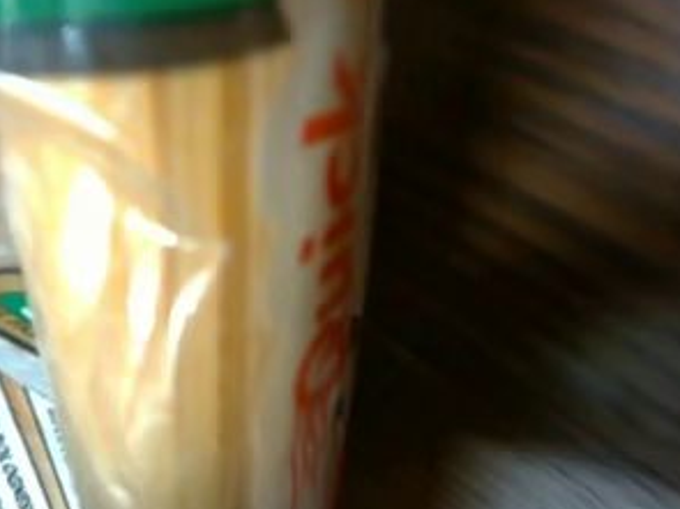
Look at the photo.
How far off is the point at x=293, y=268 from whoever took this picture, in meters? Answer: It's about 0.067 meters away.
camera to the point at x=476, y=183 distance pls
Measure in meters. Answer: 0.078 meters, roughly.
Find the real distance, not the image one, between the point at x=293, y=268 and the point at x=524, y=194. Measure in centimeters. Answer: It's about 2.4 centimeters.
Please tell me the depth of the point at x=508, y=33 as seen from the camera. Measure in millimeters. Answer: It's 68 millimeters away.
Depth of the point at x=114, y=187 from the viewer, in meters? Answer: About 0.061 meters.
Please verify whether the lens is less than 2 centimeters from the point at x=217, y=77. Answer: Nope
